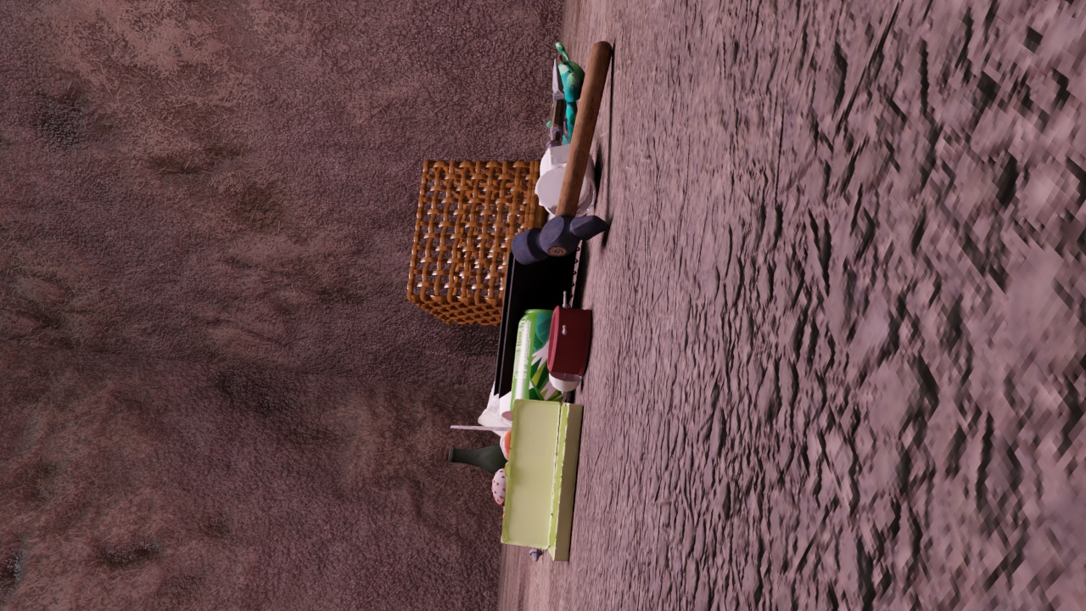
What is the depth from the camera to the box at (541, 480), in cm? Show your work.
Opposite edges: (547, 400), (533, 548)
Physical size across the line of sight: about 18.5 cm
Size in the image = sqrt((547 - 533)^2 + (548 - 400)^2) = 149 px
Focal length: about 780 px
Depth = focal length * physical size / size in the image = 780 * 18.5 / 149 = 96.8 cm
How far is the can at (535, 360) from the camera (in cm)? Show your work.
Opposite edges: (537, 308), (535, 400)
Physical size across the line of sight: about 12.7 cm
Size in the image = sqrt((537 - 535)^2 + (400 - 308)^2) = 92 px
Depth = focal length * physical size / size in the image = 780 * 12.7 / 92 = 107.7 cm
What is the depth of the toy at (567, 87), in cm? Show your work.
Opposite edges: (562, 44), (562, 144)
Physical size across the line of sight: about 18.2 cm
Size in the image = 144 - 44 = 100 px
Depth = focal length * physical size / size in the image = 780 * 18.2 / 100 = 142.0 cm
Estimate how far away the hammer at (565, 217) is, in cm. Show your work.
Opposite edges: (609, 44), (519, 263)
Physical size across the line of sight: about 29.2 cm
Size in the image = sqrt((609 - 519)^2 + (263 - 44)^2) = 237 px
Depth = focal length * physical size / size in the image = 780 * 29.2 / 237 = 96.1 cm
